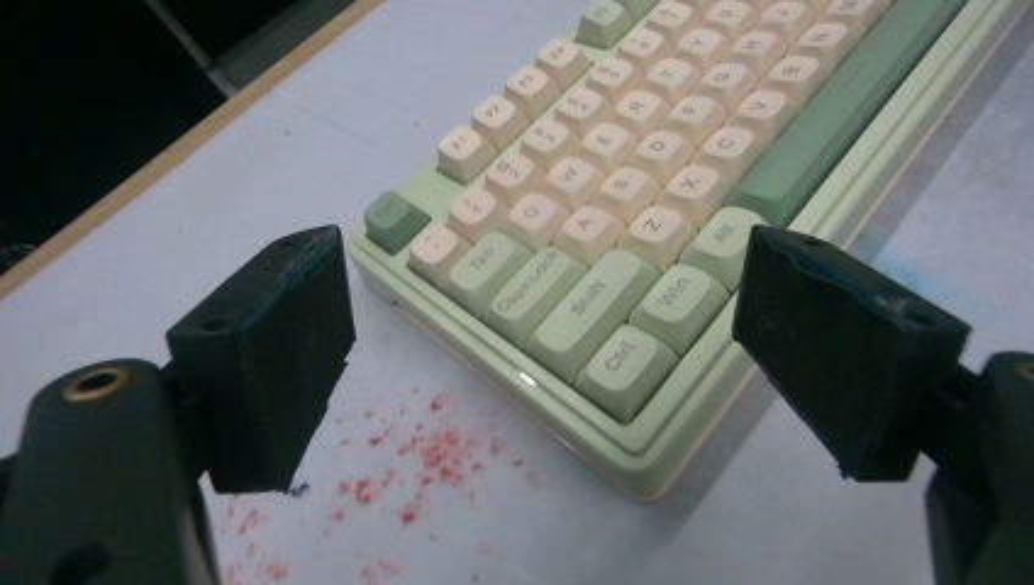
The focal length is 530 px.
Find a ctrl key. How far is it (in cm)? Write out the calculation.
Position in the image: (630, 366)
Opposite edges: (599, 406), (652, 337)
Apparent size = √((652 − 599)² + (406 − 337)²) = 87 px
Actual size ≈ 2.2 cm
Depth = focal length × actual size / apparent size = 530 × 2.2 / 87 = 13.4 cm
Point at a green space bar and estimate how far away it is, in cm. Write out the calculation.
Position in the image: (796, 164)
Opposite edges: (824, 84), (869, 121)
Apparent size = √((869 − 824)² + (121 − 84)²) = 58 px
Actual size ≈ 1.8 cm
Depth = focal length × actual size / apparent size = 530 × 1.8 / 58 = 16.4 cm
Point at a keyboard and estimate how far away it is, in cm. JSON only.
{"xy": [705, 118], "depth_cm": 17.3}
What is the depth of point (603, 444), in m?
0.132
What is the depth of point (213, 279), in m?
0.270
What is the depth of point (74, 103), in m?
1.338
